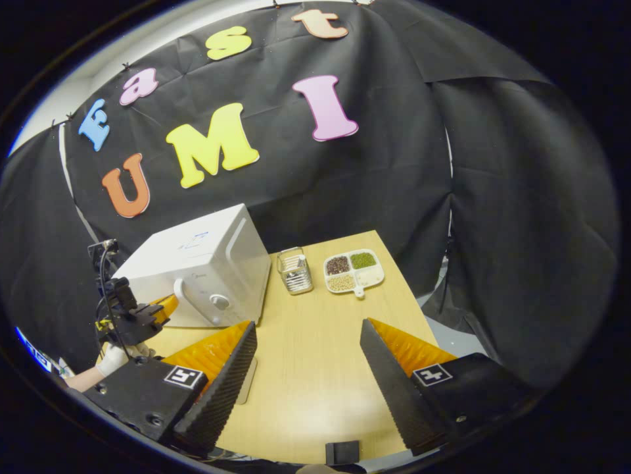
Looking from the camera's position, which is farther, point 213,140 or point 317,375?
point 213,140

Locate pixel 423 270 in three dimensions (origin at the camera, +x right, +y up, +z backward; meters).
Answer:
(0.604, -0.207, -1.038)

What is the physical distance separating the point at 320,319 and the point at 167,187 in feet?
2.815

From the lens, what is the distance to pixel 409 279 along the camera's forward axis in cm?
106.7

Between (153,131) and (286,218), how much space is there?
2.543ft

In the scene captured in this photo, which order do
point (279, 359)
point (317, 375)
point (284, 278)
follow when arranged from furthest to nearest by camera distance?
point (284, 278), point (279, 359), point (317, 375)

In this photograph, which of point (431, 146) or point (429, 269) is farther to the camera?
point (429, 269)

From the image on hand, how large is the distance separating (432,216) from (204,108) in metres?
1.111

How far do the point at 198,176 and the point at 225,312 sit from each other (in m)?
0.638

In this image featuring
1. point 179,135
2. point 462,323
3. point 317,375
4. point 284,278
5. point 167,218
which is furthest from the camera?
point 462,323

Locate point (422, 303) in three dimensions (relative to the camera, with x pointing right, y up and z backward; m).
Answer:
(0.751, -0.507, -1.241)

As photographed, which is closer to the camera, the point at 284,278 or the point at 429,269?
the point at 284,278

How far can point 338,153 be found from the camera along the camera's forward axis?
706mm

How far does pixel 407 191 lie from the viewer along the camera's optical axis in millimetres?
785

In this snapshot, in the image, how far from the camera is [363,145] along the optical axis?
0.693 m

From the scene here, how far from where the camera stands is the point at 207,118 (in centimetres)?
62.3

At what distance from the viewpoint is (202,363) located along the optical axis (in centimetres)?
7.7

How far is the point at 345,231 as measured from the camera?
0.873m

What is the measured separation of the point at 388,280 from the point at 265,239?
54.5 centimetres

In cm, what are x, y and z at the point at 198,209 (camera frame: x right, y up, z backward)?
(-51.1, 14.0, -80.5)

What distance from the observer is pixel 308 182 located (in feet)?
2.498

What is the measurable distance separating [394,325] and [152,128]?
3.874ft

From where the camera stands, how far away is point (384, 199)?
2.633ft
